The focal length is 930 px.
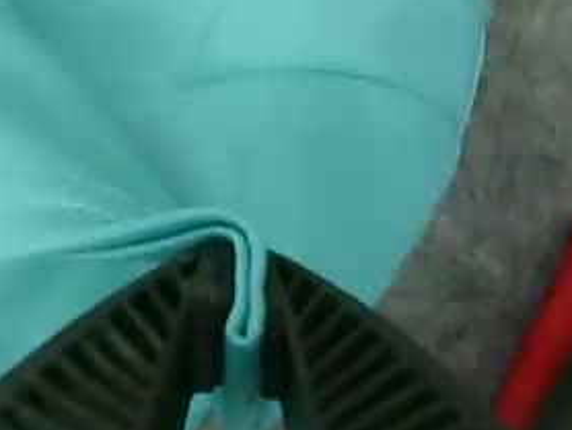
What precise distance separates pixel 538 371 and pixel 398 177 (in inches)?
2.97

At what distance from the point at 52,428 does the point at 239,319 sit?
3.4 cm

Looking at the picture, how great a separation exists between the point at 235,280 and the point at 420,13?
14.3cm

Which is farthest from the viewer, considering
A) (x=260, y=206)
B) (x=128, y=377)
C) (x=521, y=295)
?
(x=521, y=295)

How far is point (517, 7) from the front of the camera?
27.7 cm

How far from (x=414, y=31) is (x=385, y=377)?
0.528 ft

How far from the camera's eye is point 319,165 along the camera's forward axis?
0.245 metres

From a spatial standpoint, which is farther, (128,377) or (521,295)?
(521,295)

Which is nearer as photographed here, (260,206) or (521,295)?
(260,206)

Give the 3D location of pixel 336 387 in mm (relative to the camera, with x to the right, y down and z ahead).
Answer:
(6, 19, 104)

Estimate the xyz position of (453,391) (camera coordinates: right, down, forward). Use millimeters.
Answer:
(18, 19, 103)

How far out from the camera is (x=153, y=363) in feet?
0.354

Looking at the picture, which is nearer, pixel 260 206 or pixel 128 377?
pixel 128 377

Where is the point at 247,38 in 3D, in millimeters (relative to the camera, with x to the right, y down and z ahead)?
(-10, -48, 246)

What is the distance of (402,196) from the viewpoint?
0.248m

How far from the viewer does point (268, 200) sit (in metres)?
0.243

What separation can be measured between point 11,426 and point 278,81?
0.162 m

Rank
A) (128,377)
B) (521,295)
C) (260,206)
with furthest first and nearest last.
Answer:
(521,295) → (260,206) → (128,377)

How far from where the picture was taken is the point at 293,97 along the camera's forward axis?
246 millimetres

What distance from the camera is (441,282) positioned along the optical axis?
28.2 cm

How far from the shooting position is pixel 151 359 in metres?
0.109

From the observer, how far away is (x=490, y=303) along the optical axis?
0.935 feet
